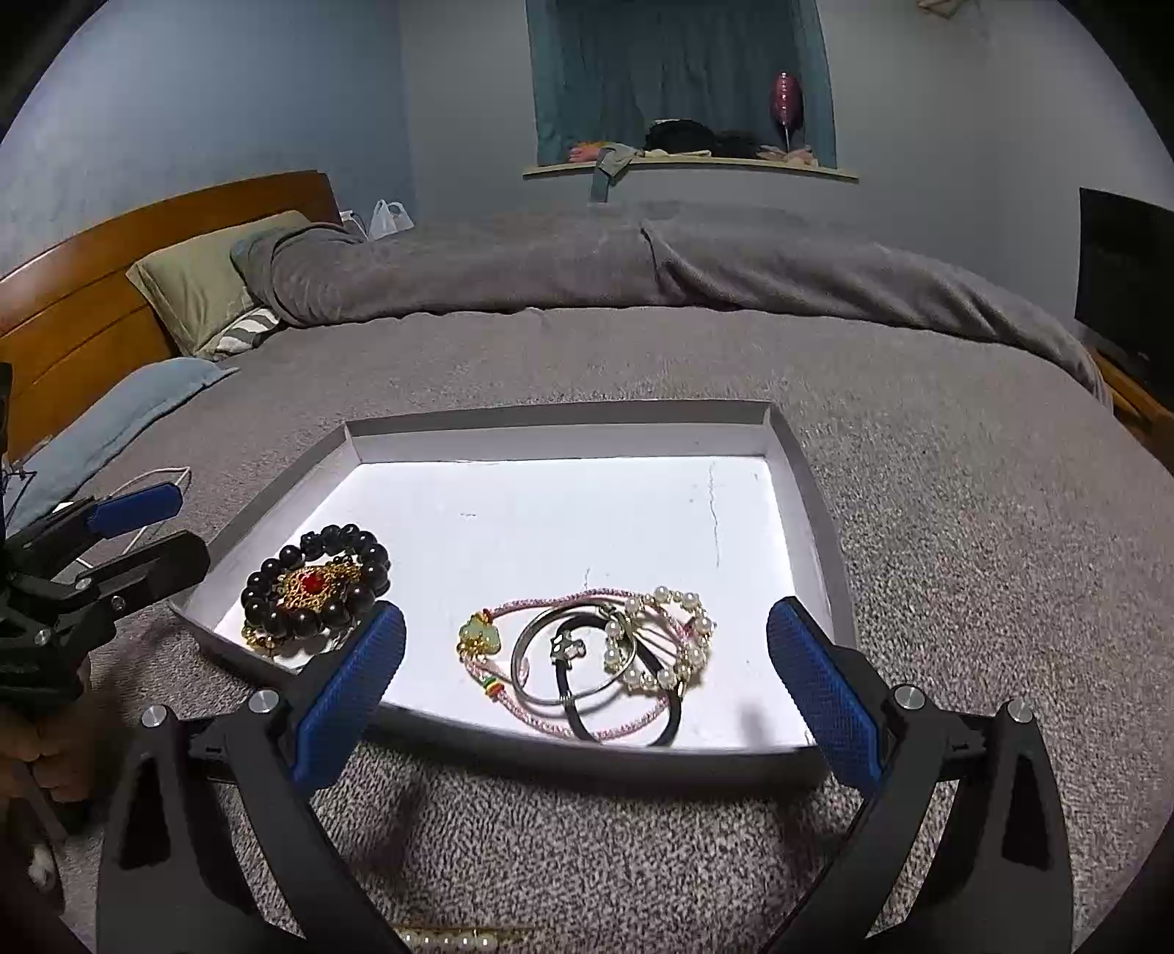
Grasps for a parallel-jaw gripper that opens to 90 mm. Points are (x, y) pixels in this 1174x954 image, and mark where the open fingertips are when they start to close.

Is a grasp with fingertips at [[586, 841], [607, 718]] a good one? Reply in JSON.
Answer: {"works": true}

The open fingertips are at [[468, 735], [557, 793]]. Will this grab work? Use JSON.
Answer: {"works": false, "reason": "finger_hits_object"}

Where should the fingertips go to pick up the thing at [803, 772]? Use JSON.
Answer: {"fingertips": [[558, 810], [576, 738]]}

